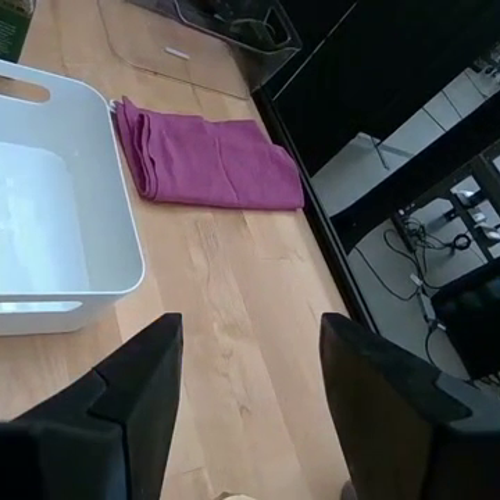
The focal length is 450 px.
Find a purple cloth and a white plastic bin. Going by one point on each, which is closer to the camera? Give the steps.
Purple cloth: pixel (210, 164), depth: about 52.2 cm
White plastic bin: pixel (25, 259), depth: about 35.2 cm
Comparison: 35.2 < 52.2
Closer to the camera: white plastic bin
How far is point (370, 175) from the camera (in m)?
2.869
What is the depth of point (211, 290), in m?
0.443
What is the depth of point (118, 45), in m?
0.562
